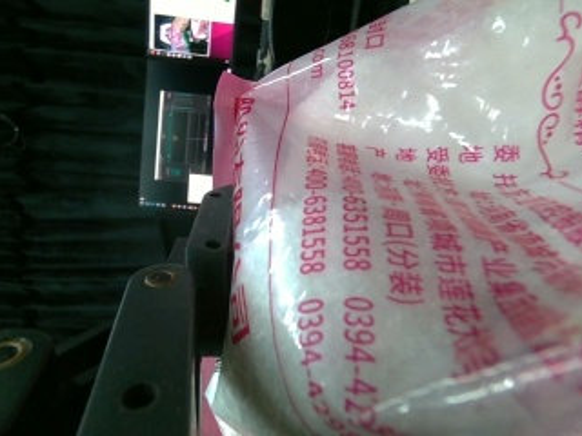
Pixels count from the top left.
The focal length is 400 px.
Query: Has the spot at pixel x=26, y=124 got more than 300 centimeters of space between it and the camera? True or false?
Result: false
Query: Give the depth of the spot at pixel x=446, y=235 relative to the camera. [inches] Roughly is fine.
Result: 3 inches
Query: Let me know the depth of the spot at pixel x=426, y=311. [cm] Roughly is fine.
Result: 7 centimeters
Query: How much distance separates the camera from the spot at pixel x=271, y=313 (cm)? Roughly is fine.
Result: 8 centimeters
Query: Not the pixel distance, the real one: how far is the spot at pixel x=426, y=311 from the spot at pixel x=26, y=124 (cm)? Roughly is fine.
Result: 205 centimeters
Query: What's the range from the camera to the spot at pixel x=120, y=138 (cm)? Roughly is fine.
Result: 172 centimeters
